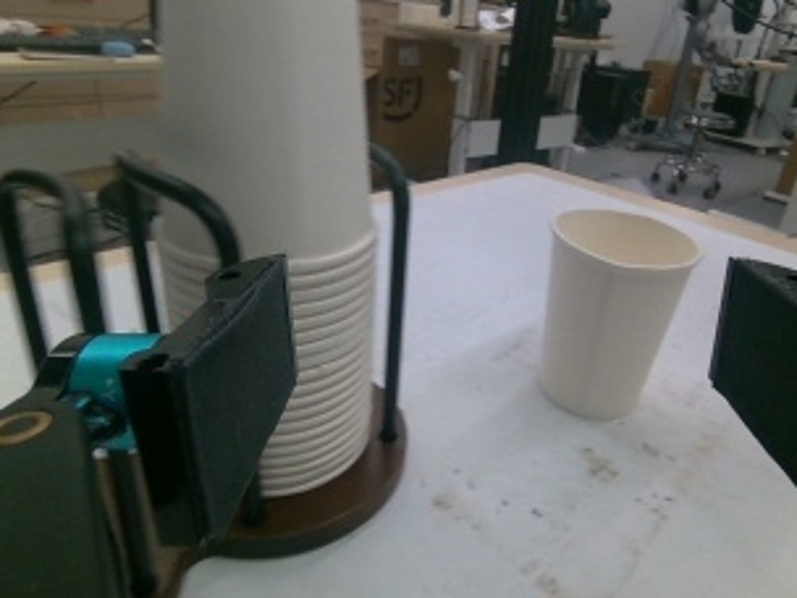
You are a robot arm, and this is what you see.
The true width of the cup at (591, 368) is 5.8 cm.
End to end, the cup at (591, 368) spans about 10.9 cm.
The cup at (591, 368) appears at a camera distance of 27.5 cm.
